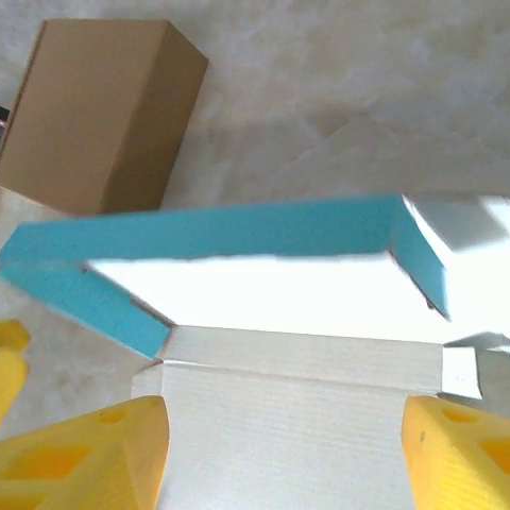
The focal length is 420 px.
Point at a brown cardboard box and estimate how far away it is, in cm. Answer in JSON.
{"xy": [106, 100], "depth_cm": 30.7}
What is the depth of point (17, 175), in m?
0.343
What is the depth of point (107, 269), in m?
0.206
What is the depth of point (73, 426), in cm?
7.5
